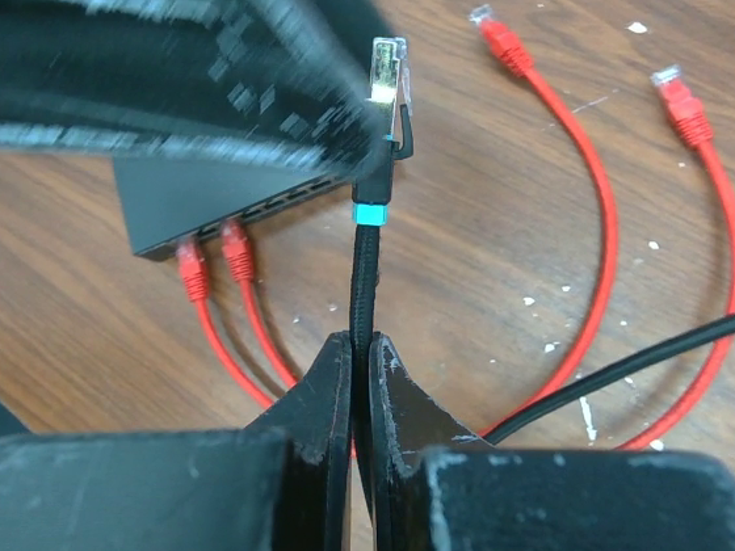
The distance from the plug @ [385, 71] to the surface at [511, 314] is 0.179 metres.
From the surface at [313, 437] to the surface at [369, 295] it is 0.058 metres.
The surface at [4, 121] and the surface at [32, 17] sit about 0.017 metres from each other.
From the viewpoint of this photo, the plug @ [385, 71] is 0.117 metres away.
